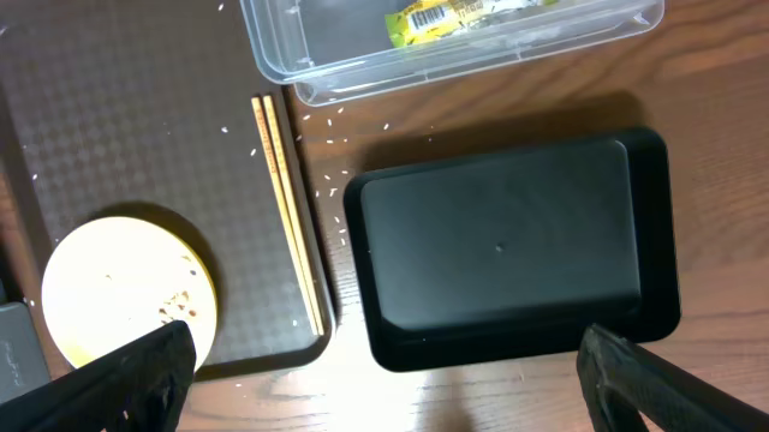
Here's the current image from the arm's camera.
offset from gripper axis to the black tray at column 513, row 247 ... 12cm right; 11cm down
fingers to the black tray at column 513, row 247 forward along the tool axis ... 25cm
